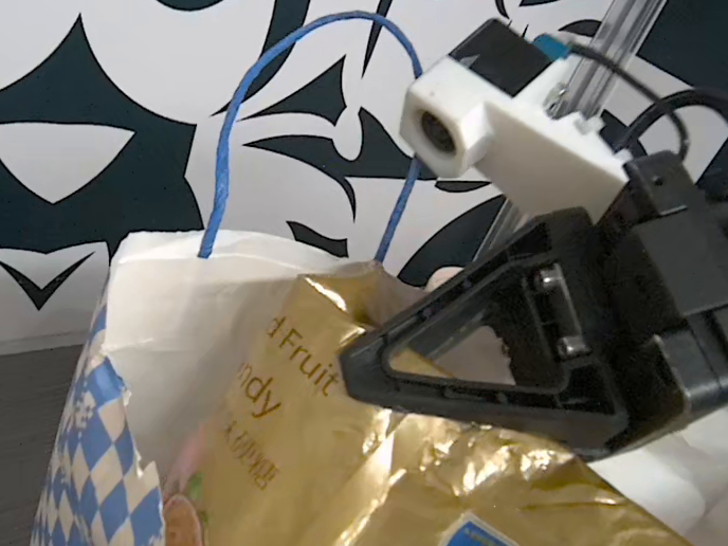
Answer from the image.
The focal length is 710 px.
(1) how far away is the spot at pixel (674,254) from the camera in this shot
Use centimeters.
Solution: 21.1 centimeters.
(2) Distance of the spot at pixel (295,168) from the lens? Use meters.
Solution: 0.682 meters.
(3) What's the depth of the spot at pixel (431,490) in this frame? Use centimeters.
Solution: 24.3 centimeters.
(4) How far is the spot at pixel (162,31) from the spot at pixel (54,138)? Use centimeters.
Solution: 11.0 centimeters.
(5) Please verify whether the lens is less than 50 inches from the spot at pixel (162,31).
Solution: Yep.
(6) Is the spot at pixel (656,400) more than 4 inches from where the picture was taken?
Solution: Yep.
